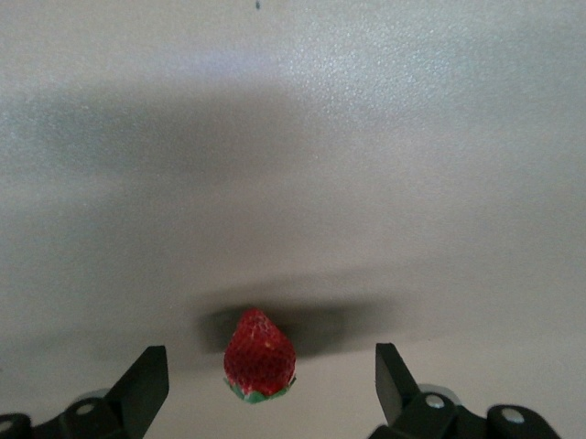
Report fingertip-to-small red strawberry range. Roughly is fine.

2 cm.

